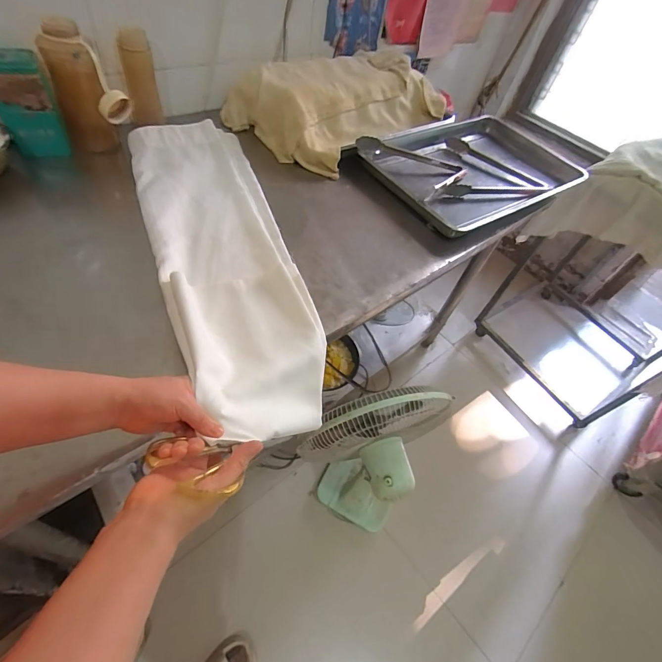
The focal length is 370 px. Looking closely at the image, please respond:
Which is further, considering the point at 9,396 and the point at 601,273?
the point at 601,273

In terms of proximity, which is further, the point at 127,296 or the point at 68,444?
the point at 127,296

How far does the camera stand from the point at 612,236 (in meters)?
1.112

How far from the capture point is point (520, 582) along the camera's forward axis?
110.2cm

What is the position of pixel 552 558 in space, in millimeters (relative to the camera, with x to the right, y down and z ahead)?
(695, 714, 1161)

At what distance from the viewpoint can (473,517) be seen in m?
1.231

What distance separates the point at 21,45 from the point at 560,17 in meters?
2.075

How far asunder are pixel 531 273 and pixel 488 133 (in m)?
0.962

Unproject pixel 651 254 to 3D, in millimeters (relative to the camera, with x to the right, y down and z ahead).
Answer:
(921, -221, 1063)

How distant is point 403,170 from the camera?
105.7 centimetres

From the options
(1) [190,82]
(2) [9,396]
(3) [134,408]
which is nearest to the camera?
(2) [9,396]

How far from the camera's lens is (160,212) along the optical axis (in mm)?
745

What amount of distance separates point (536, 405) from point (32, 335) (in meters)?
1.650

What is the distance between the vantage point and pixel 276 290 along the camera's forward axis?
663mm

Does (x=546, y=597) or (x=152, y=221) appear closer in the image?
(x=152, y=221)

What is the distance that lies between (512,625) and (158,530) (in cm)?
115.2

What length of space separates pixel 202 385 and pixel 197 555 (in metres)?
0.838

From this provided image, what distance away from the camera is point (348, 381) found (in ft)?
3.773

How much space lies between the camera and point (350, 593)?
1062mm

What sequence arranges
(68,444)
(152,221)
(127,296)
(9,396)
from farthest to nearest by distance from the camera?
(152,221) → (127,296) → (68,444) → (9,396)

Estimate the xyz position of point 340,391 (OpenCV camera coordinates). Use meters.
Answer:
(0.029, 0.185, 1.132)

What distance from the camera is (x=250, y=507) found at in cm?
115.7

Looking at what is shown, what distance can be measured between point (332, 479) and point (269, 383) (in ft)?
2.625
